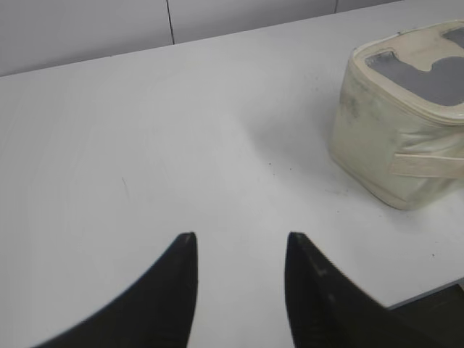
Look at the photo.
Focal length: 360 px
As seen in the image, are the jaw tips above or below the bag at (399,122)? below
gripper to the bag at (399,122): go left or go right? right
